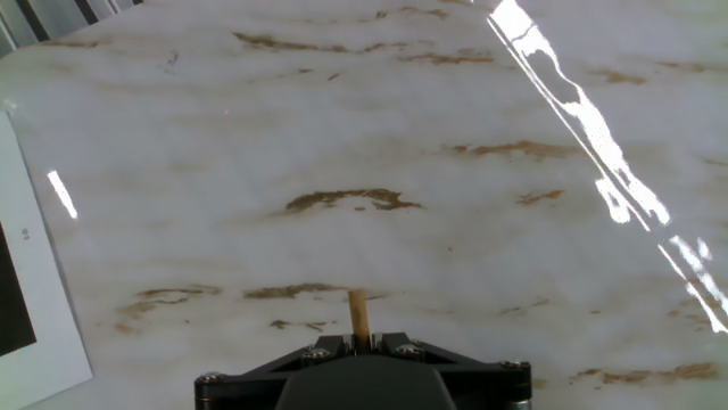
If you measured straight from pixel (618, 155) to pixel (130, 288) with a ruler, what would you get in cm? 41.9
Give me the direct distance from pixel (267, 72) to pixel (685, 288). Measure in cm. 39.8
Give me the range from the camera to pixel (429, 66). Measure in cm. 45.8
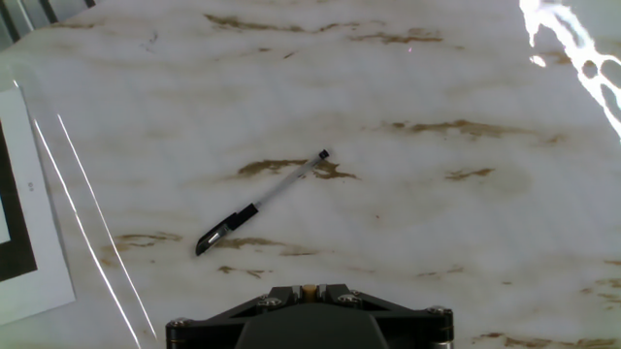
If you measured straight from pixel (549, 47) to pixel (544, 142) with a ruler, what would you get in cm? 9.4
Give me the direct distance from pixel (128, 79) to pixel (333, 231). Measure in cm. 24.2
Give me the range from the camera to pixel (128, 79). Measure in cm. 42.0
